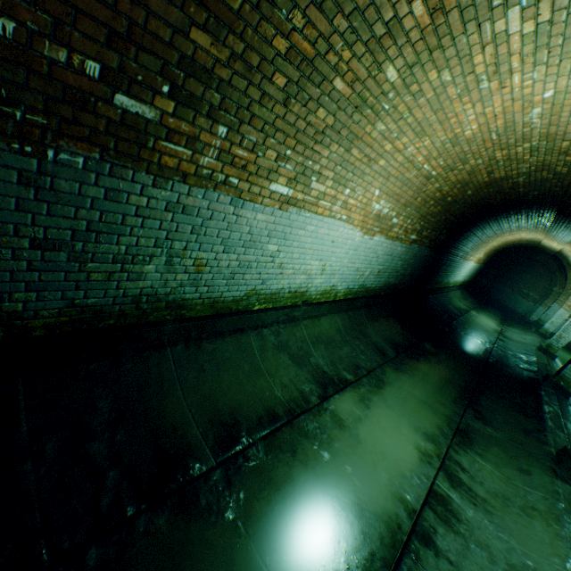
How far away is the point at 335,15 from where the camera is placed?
2078 mm

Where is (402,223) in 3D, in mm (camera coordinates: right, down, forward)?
(2498, -1320, 6078)

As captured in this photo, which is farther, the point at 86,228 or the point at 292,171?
the point at 292,171

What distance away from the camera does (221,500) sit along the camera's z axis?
2.61 metres

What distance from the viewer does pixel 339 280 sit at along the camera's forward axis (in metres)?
5.76

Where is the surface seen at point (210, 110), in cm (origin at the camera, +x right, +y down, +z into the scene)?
(-58, -135, 220)

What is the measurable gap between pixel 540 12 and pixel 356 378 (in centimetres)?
478

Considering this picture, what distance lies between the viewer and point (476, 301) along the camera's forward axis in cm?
1956

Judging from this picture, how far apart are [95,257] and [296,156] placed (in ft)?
7.04

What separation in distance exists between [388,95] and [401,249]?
180 inches

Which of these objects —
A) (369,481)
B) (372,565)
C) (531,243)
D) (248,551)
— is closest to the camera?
(248,551)

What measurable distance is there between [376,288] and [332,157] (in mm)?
4867

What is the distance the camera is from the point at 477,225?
9.95 metres

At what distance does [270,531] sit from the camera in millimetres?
2572

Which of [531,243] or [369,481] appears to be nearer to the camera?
[369,481]

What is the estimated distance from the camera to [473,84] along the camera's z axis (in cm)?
309

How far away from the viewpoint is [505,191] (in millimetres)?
6984

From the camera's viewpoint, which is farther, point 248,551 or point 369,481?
point 369,481

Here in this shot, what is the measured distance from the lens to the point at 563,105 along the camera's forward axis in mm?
3426

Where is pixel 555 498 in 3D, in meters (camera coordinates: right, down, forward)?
(3.78, 2.98, 4.00)

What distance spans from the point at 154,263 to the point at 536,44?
13.2 feet

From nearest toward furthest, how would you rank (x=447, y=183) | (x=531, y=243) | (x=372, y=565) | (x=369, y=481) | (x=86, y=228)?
(x=86, y=228), (x=372, y=565), (x=369, y=481), (x=447, y=183), (x=531, y=243)

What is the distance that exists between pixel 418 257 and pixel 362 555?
742 cm
